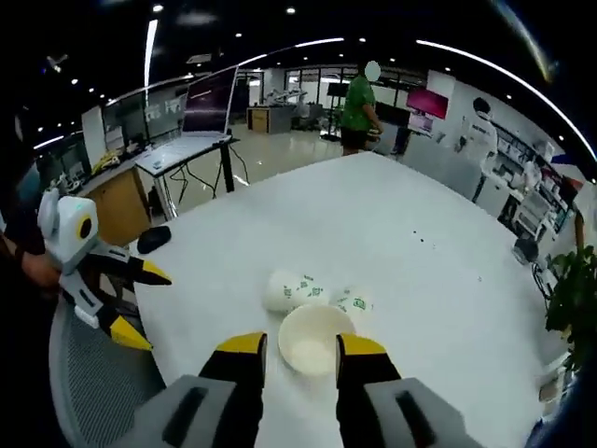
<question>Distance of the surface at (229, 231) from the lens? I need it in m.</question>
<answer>About 0.4 metres.</answer>
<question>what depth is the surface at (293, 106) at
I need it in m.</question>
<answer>About 3.8 metres.</answer>
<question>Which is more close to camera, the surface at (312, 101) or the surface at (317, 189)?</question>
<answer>The surface at (317, 189).</answer>
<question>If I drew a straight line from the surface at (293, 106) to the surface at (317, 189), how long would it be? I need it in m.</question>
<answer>About 4.3 metres.</answer>
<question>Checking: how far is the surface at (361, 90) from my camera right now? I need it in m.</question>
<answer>About 1.2 metres.</answer>
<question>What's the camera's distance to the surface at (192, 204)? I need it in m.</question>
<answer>About 1.8 metres.</answer>
